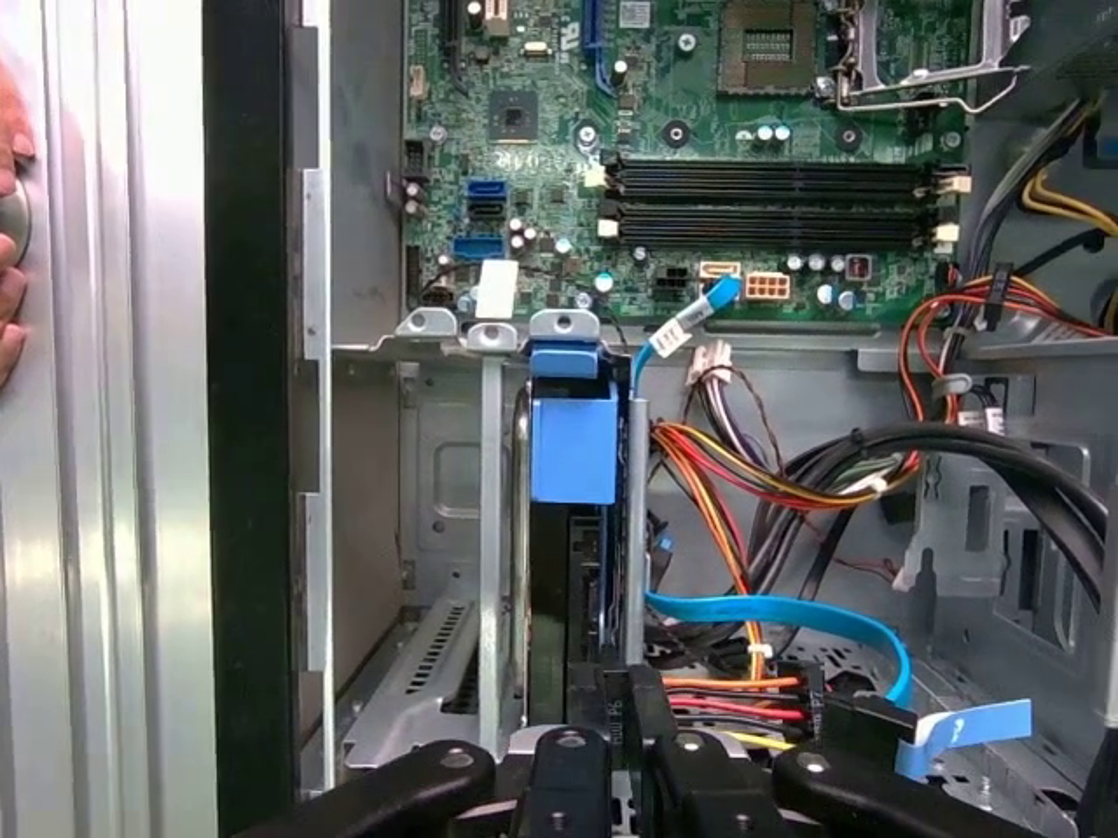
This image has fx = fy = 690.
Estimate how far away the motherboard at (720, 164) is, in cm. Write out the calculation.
True size ≈ 24.3 cm
Endpoints: (402, 164), (959, 164)
Size in the image = 959 − 402 = 557 px
Depth = focal length × true size / size in the image = 690 × 24.3 / 557 = 30.1 cm
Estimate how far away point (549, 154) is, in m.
0.30
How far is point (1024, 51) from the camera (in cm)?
27.0
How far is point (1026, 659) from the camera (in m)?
0.25
